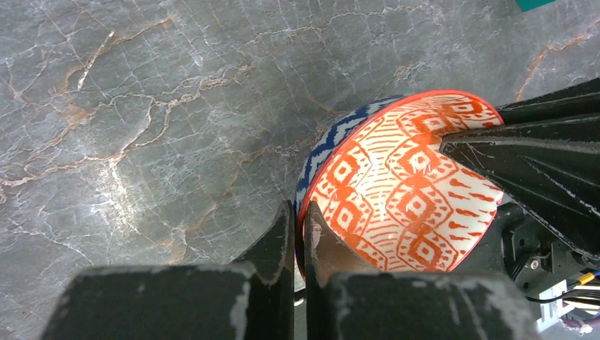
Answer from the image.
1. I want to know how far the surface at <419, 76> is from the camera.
Close to 21.1 centimetres.
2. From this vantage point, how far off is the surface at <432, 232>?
It's about 18.4 centimetres away.
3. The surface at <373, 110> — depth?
Estimated at 13.3 centimetres.
